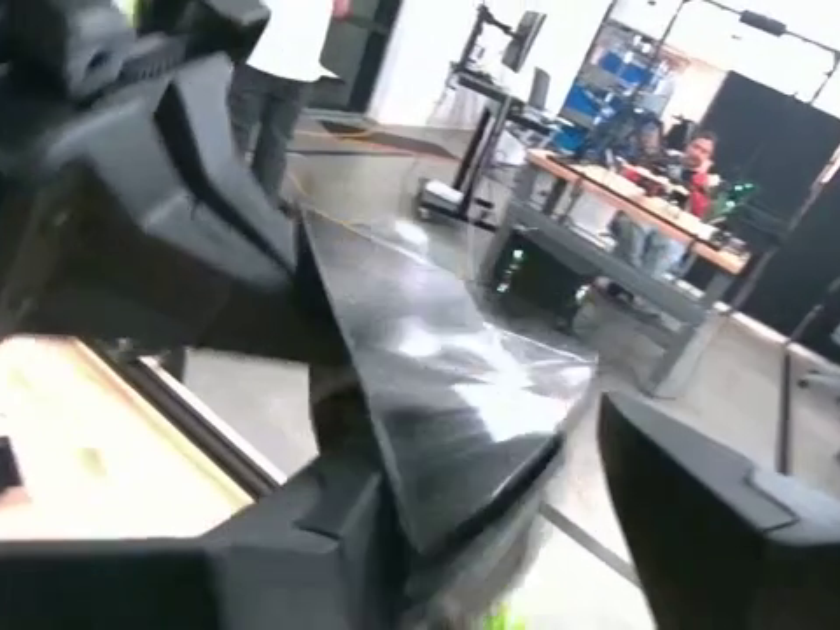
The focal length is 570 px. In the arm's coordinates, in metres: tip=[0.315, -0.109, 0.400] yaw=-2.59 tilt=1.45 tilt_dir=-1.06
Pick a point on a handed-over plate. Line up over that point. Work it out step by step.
Handed-over plate: pixel (447, 378)
Going straight down, the gripper lands at: (521, 411)
Gap right in the image ≈ -0.015 m
Gap up in the image ≈ 0.002 m
Image right, in the arm's axes = (cos(yaw), sin(yaw)) = (cos(-2.59), sin(-2.59)) = (-0.852, -0.524)
Image up, in the arm's axes = (-sin(yaw), cos(yaw)) = (0.524, -0.852)
Move = gap right · image right + gap up · image up = -0.015 · (-0.852, -0.524) + 0.002 · (0.524, -0.852) = (0.014, 0.006) m
New position = tip + move = (0.315, -0.109) + (0.014, 0.006) = (0.329, -0.103) m
Distance to move = √(0.014² + 0.006²) = 0.015 m
Lined up already (within 0.02 m)? 0.015 < 0.02, so yes
